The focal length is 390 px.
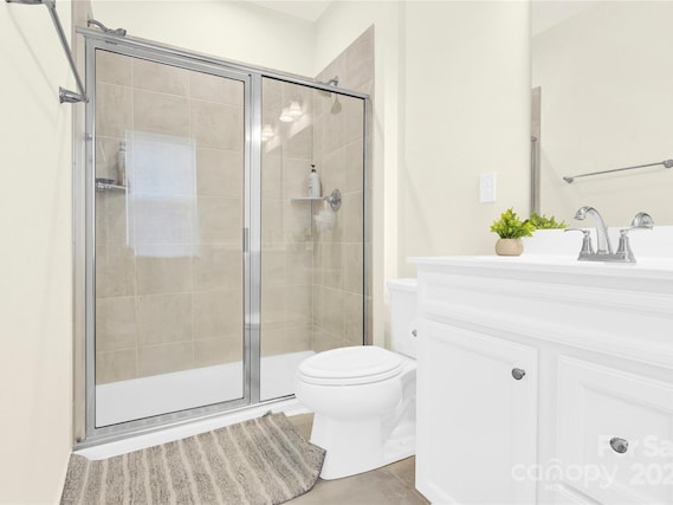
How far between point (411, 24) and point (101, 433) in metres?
2.42

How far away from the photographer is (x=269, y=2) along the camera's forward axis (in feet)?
8.54

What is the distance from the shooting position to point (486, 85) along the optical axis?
5.79 ft

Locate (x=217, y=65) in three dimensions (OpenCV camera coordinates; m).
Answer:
(-0.58, -0.92, 1.91)

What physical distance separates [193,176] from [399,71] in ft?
4.12

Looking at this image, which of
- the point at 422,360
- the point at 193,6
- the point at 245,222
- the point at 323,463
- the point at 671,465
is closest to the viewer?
the point at 671,465

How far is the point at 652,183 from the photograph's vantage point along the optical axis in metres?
1.22

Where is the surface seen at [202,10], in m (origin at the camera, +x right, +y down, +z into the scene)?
(-0.84, -1.53, 2.46)

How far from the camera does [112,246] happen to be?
1.96 m

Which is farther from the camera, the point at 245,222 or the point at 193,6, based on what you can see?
the point at 193,6

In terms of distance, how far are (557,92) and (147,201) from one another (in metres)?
1.99

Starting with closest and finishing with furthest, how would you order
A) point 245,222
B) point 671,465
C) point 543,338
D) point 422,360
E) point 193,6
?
point 671,465 → point 543,338 → point 422,360 → point 245,222 → point 193,6

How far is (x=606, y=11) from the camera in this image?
136 centimetres

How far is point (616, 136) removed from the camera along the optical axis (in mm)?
1325

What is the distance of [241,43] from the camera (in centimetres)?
259

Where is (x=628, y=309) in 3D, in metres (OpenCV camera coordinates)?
(0.57, 0.11, 0.75)

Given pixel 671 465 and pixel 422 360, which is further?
pixel 422 360

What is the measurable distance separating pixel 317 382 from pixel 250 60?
86.5 inches

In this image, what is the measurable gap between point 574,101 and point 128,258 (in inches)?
86.0

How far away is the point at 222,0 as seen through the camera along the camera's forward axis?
2.51 meters

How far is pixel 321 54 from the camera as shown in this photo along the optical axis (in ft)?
9.06

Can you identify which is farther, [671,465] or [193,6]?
[193,6]

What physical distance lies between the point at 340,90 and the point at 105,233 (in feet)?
4.78
